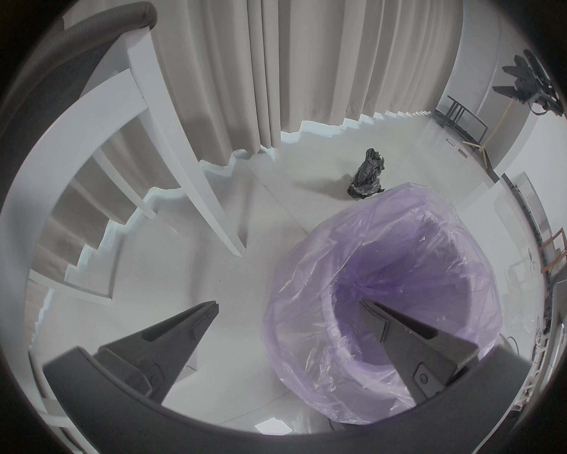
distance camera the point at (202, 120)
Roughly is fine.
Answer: 37 centimeters
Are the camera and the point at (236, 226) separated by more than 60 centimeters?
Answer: No
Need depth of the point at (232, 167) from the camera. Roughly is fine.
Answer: 56 centimeters
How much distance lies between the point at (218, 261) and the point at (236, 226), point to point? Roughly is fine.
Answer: 11 centimeters
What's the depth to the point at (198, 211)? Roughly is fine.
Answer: 46 centimeters
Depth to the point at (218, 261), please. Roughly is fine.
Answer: 38 centimeters
